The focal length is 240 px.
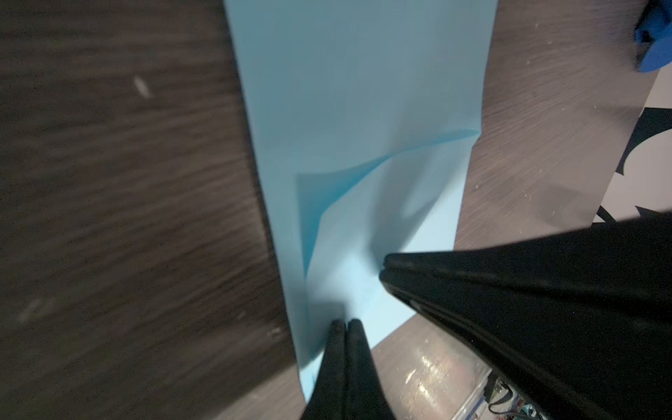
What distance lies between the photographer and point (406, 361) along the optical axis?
14.8 cm

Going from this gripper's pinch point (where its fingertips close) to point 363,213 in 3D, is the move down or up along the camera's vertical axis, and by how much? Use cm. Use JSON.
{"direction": "up", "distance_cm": 4.7}

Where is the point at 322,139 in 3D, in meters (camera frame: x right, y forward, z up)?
(-0.006, 0.064, 0.016)

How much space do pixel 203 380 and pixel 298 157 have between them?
6.7 centimetres

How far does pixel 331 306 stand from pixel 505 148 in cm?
12.2

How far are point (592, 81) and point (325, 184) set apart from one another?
0.240 m

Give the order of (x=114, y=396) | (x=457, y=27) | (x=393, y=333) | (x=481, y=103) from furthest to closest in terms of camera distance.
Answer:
(x=393, y=333) > (x=481, y=103) > (x=457, y=27) > (x=114, y=396)

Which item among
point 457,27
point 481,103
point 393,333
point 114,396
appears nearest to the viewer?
point 114,396

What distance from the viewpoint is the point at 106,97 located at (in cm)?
3.9

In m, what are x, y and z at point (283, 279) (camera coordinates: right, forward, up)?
(-0.018, 0.072, -0.023)

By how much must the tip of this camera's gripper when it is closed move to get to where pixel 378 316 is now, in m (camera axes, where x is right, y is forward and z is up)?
(0.017, 0.015, 0.000)

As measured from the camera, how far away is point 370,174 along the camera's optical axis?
0.078 m

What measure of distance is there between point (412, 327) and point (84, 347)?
13.6 centimetres

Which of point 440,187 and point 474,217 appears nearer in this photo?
point 440,187

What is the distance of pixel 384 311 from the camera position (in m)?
0.111

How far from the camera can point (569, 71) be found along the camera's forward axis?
0.488 feet

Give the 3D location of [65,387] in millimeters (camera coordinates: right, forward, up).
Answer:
(-59, 49, -37)

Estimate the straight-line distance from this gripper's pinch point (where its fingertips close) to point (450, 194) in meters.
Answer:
0.077

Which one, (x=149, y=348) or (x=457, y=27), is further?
(x=457, y=27)

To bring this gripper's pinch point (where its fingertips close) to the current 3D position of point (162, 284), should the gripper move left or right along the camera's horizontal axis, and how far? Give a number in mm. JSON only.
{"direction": "left", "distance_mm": 41}

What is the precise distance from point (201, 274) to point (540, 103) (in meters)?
0.185

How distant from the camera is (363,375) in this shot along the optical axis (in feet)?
0.214

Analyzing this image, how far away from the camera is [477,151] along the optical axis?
0.378ft

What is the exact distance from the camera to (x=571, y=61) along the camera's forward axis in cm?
14.5

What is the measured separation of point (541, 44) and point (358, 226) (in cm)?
13.0

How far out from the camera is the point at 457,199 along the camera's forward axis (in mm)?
117
